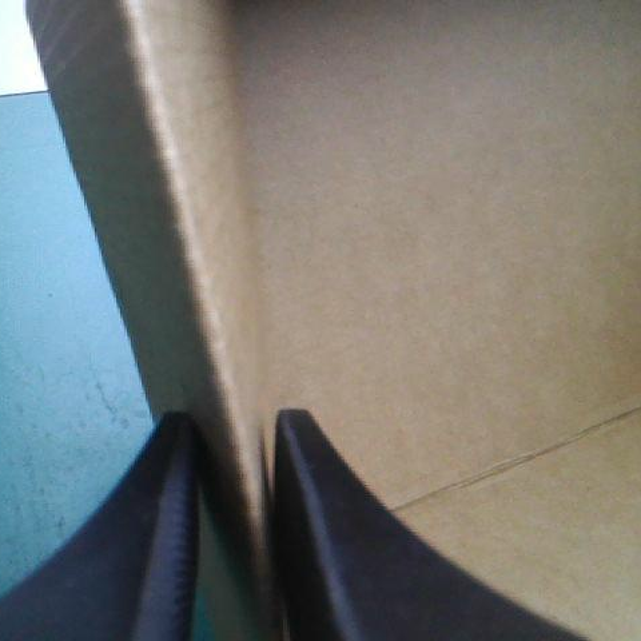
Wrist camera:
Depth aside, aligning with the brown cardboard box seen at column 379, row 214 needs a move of 4 centimetres to the right and 2 centimetres up.
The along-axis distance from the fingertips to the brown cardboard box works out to 9 centimetres.
